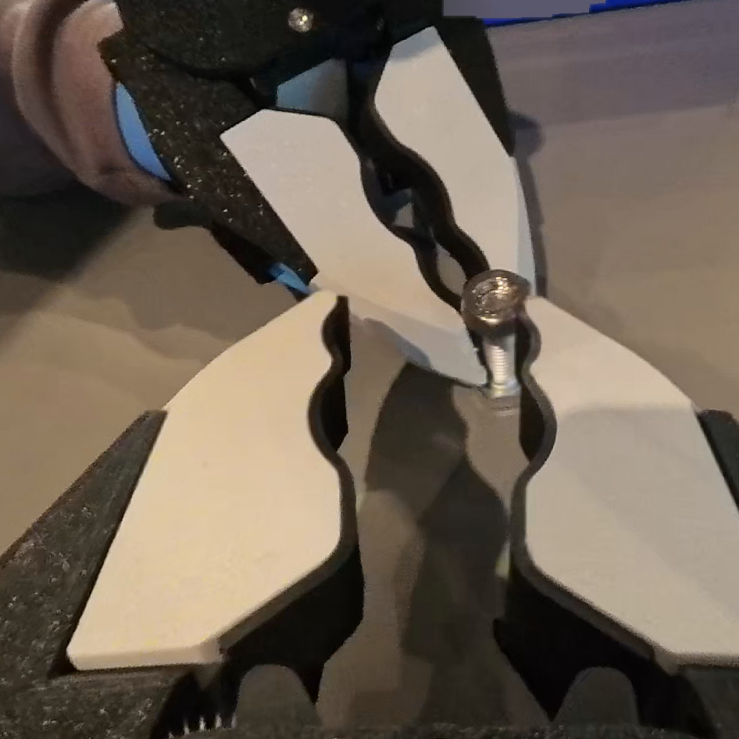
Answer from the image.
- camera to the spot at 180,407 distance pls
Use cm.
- 10cm
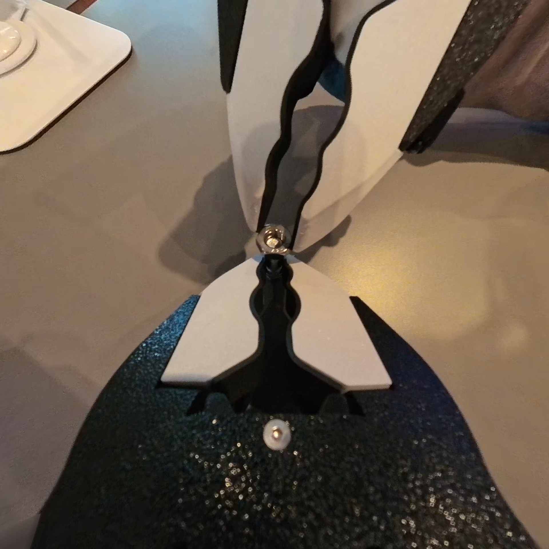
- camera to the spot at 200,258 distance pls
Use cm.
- 16cm
